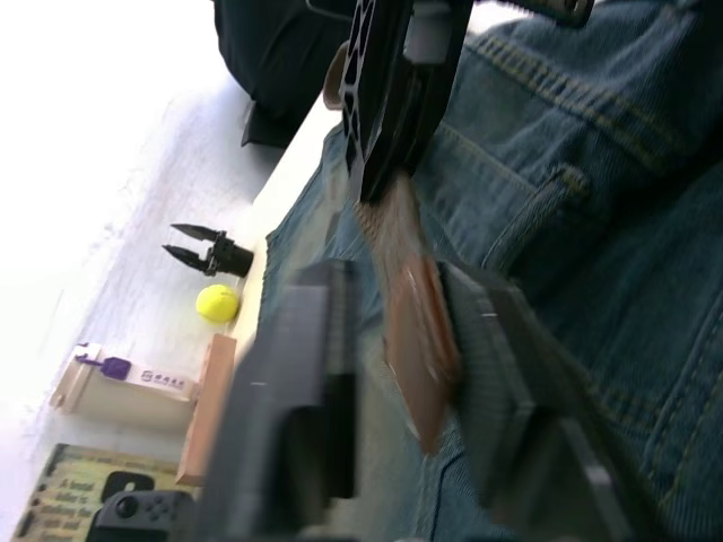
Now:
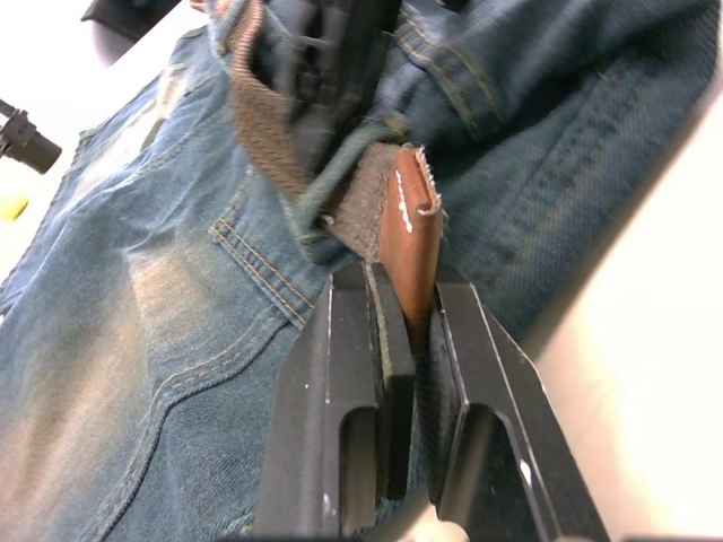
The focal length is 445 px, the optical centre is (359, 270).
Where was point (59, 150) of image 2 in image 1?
[252, 255]
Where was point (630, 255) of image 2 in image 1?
out of view
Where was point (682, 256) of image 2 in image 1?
out of view
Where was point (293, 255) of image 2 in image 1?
hidden
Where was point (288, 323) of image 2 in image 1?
hidden
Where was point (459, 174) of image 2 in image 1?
[655, 213]
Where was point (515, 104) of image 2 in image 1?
[699, 136]
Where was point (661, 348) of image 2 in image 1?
out of view
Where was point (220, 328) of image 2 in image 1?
hidden
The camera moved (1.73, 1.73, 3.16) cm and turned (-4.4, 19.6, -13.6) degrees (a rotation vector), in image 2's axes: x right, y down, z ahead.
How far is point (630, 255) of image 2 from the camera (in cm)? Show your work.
In image 1: out of view, so can't triangulate
Estimated depth ≈ 11.1 cm
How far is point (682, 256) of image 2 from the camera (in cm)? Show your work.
In image 1: out of view, so can't triangulate
Estimated depth ≈ 10.4 cm
